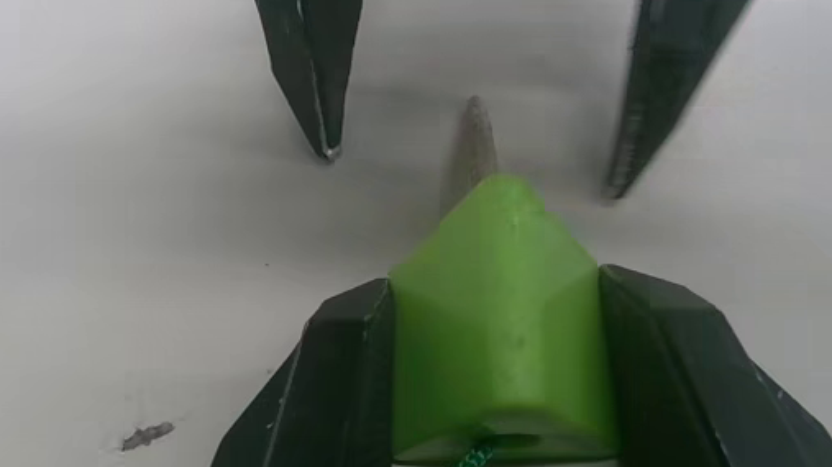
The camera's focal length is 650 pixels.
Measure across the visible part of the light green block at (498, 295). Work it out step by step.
Physical size ≈ 4.0 cm
Endpoints: (493, 176), (506, 464)
Size in pixels = √((506 - 493)² + (464 - 176)²) = 288 px
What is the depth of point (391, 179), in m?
0.12
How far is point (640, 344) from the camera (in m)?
0.08
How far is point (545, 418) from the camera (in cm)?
7.4
